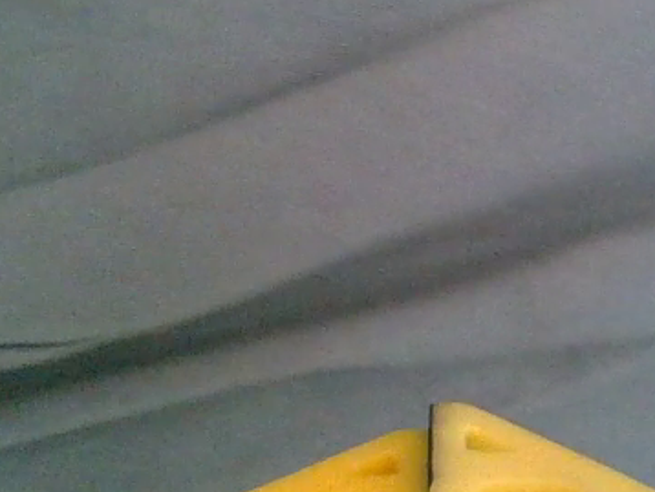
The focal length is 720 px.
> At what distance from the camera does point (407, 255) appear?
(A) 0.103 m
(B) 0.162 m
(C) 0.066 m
(B)
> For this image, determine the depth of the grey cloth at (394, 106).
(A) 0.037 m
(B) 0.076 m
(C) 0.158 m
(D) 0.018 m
(C)
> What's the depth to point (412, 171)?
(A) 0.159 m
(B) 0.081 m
(A)
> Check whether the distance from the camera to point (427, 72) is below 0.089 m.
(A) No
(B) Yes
(A)
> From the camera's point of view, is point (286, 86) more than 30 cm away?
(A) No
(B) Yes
(A)
